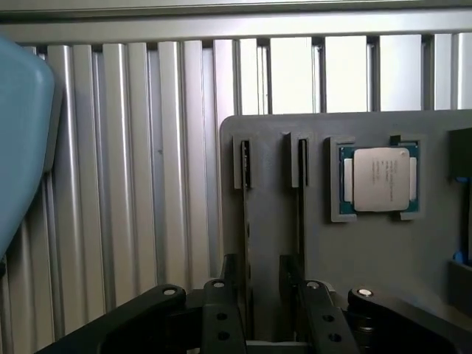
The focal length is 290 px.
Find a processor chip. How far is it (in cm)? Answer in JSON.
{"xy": [380, 173], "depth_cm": 19.1}
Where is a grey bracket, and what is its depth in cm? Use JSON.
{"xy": [335, 141], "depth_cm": 19.4}
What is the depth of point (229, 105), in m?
0.213
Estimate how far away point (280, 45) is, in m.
0.210
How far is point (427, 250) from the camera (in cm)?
20.7
